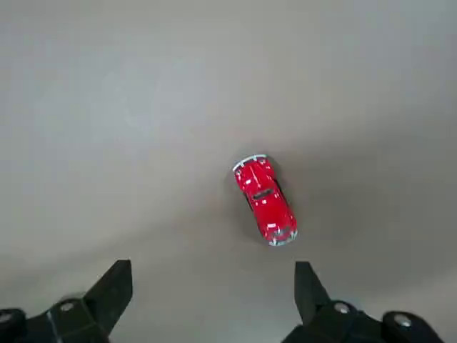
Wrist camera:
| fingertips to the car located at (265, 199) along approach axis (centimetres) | 16.6 |
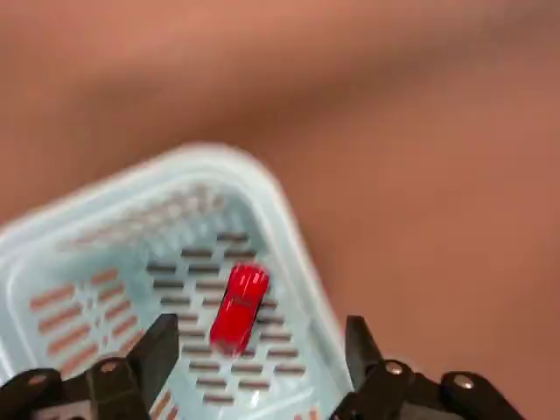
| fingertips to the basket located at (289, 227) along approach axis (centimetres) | 8.0 |
